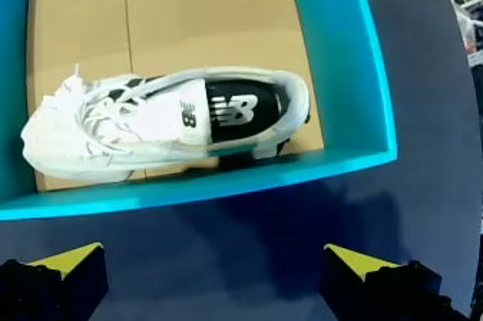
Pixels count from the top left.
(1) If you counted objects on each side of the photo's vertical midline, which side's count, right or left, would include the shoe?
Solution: left
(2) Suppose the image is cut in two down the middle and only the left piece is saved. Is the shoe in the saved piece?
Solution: yes
